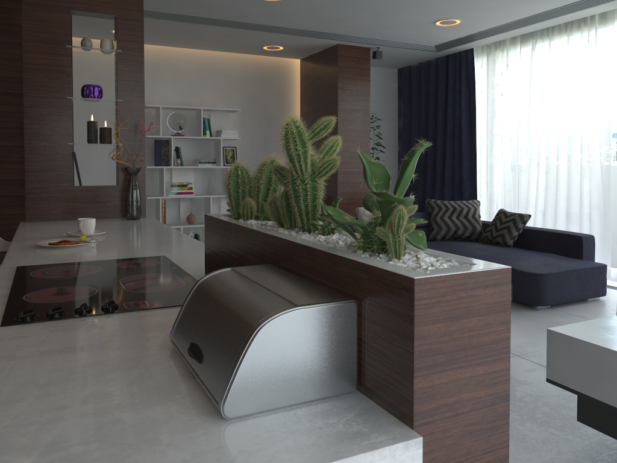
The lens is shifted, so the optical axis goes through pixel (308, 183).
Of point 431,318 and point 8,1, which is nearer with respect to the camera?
point 431,318

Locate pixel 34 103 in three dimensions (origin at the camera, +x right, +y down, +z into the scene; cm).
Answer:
(-171, -50, 331)

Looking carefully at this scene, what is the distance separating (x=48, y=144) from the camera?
335 centimetres

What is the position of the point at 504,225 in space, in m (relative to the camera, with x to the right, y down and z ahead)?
(1.93, 0.41, 5.24)

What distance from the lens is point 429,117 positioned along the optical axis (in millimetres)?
7262

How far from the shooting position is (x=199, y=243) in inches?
94.4

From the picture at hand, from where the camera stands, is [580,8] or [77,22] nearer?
[580,8]

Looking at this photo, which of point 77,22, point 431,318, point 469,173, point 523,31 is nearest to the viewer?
point 431,318

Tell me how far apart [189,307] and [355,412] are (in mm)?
392

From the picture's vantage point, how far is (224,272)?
1.05m

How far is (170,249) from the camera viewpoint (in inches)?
88.2

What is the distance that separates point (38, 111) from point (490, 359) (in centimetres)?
329

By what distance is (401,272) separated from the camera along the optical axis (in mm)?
739

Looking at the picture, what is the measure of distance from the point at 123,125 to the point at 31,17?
0.84 metres

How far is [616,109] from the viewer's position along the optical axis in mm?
5121

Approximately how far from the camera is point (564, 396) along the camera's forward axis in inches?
101

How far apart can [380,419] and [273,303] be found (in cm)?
22

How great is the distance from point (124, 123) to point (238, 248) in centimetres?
251

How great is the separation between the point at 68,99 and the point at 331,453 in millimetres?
3273

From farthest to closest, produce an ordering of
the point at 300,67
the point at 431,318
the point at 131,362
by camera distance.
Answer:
1. the point at 300,67
2. the point at 131,362
3. the point at 431,318

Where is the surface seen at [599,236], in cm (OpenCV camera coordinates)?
(284, 51, 520)

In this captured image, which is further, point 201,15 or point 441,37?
point 441,37

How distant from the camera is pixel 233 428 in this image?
0.71 meters
